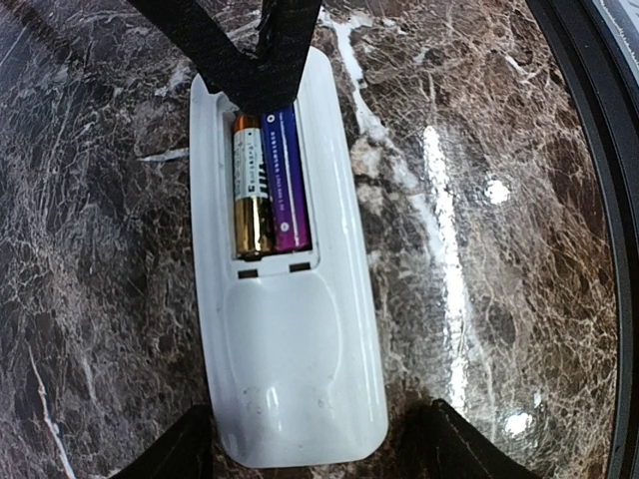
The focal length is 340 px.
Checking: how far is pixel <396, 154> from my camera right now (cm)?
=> approx. 11.1 centimetres
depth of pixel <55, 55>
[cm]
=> approx. 13.7 centimetres
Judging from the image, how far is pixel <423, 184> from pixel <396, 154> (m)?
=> approx. 0.014 metres
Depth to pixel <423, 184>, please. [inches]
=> approx. 4.3 inches
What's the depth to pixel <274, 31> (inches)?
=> approx. 2.8 inches
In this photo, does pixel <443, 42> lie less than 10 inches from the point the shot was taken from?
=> yes
